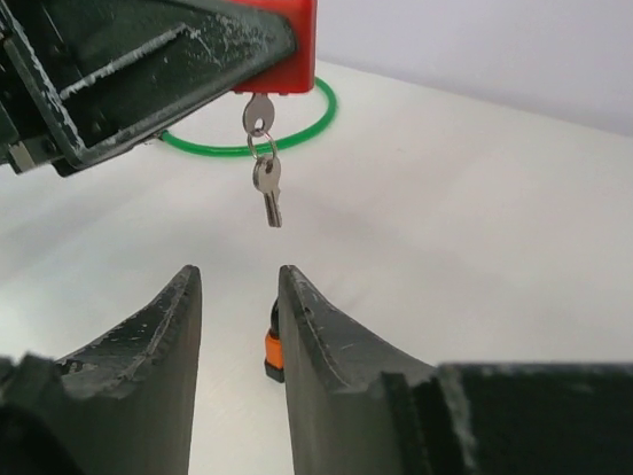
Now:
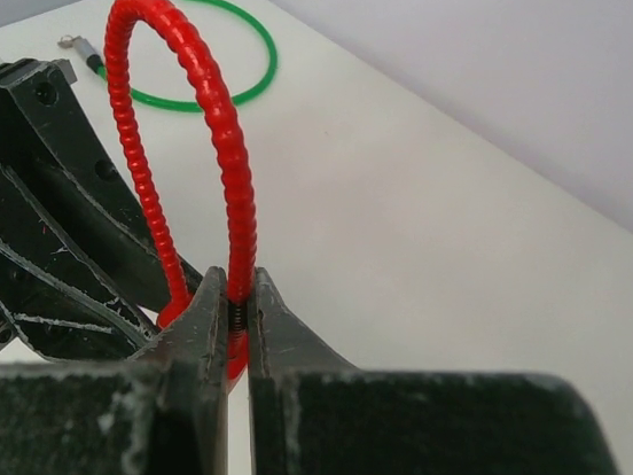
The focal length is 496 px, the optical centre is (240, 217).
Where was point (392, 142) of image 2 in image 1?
[476, 147]
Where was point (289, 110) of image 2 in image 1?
[356, 139]
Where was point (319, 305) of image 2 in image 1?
[424, 309]
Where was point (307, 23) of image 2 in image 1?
[363, 71]
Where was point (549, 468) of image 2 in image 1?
on the gripper
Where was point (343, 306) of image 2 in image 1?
[455, 307]
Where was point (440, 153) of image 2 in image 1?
[536, 147]
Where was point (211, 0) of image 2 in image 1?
hidden
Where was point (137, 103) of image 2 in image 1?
[201, 158]
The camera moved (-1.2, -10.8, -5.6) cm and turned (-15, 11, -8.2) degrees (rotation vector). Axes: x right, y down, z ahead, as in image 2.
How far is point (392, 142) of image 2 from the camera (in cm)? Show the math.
Same point in image 1: (476, 147)
Lens distortion: small
Without the rotation = (476, 147) rotated by (15, -11, 8.2) degrees = (395, 45)
Shift in y = 45 - 142 = -97 px
Pixels from centre = 45 - 217 = -172 px
Depth = (focal length · move down - pixels from centre · move ahead) / shift = (496 · (-10.8) - (-172) · (-5.6)) / (-97) = (-5356.8 - 963.2) / (-97) = -6320 / (-97) = 65.2 cm
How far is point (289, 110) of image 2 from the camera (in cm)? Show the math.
Same point in image 1: (356, 139)
Lens distortion: small
Without the rotation = (356, 139) rotated by (15, -11, 8.2) degrees = (283, 13)
Shift in y = 13 - 110 = -97 px
Pixels from centre = 13 - 217 = -204 px
Depth = (focal length · move down - pixels from centre · move ahead) / shift = (496 · (-10.8) - (-204) · (-5.6)) / (-97) = (-5356.8 - 1142.4) / (-97) = -6499.2 / (-97) = 67.0 cm
